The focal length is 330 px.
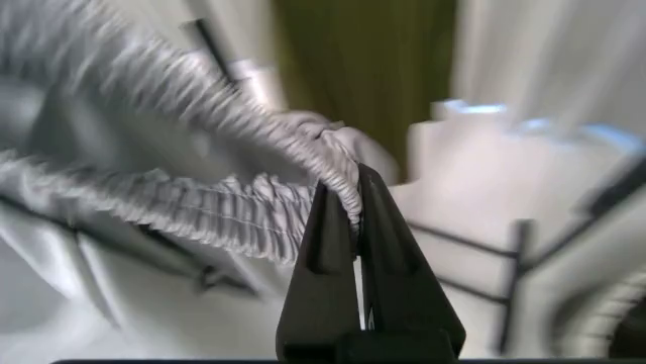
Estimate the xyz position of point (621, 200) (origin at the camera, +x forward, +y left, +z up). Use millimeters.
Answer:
(487, -463, -30)

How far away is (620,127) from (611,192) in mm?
864

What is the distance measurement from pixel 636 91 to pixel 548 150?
28.5 centimetres

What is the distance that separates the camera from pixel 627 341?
2.686 ft

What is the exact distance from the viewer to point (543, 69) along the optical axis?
988 millimetres

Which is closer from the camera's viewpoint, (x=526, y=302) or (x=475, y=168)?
(x=526, y=302)

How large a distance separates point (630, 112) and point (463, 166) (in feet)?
1.746

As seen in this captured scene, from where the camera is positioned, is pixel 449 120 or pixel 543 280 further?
pixel 449 120

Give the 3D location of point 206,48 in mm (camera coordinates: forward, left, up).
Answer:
(623, 216, 255)

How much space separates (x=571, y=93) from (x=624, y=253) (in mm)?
514

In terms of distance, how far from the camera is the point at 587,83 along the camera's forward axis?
0.968 m

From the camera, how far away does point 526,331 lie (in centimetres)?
89.8

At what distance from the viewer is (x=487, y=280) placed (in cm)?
97.4

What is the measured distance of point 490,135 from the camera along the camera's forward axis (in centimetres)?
124.1

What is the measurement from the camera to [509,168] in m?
1.155

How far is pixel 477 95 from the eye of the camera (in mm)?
1245

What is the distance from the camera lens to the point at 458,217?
109.3 centimetres

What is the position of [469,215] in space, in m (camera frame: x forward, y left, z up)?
(1.090, -0.510, -0.117)

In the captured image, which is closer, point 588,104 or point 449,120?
point 588,104

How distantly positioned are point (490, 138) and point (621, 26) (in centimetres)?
49.1

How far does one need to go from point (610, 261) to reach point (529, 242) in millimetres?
222
